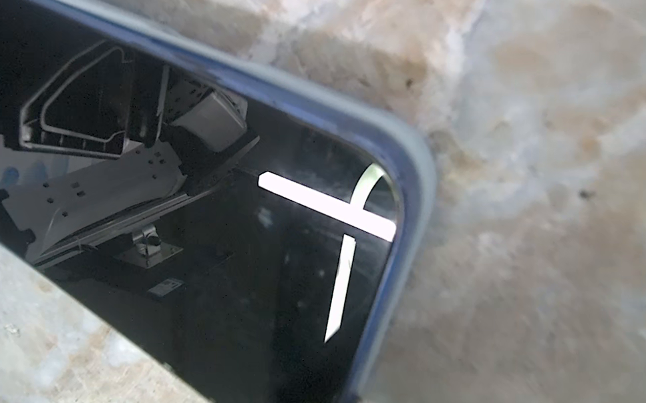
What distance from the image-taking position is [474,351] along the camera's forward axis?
0.10m

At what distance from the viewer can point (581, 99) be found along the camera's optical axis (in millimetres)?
74

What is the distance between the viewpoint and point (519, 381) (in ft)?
0.30

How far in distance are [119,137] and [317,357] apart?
0.204ft

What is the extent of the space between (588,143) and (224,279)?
7.4 cm

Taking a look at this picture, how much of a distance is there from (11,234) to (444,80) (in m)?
0.12

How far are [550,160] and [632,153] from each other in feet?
0.04

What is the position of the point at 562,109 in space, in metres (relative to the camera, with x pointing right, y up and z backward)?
(0.040, 0.015, -0.076)

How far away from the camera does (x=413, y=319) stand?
3.86 inches

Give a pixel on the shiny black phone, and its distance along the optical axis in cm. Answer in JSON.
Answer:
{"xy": [154, 190], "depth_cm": 9.9}

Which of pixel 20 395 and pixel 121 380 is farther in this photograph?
pixel 20 395

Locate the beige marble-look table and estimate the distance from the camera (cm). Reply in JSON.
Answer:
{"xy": [605, 122], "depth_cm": 7.4}

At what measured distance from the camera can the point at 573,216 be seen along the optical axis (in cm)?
8.0

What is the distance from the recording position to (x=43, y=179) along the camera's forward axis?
0.11m

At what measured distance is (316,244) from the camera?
87 millimetres

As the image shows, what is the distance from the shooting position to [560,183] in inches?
3.13

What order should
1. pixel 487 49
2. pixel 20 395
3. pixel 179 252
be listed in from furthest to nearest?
1. pixel 20 395
2. pixel 179 252
3. pixel 487 49

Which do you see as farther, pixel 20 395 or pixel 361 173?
pixel 20 395

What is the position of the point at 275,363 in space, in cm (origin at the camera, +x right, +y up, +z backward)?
(-1.1, -3.3, -10.0)
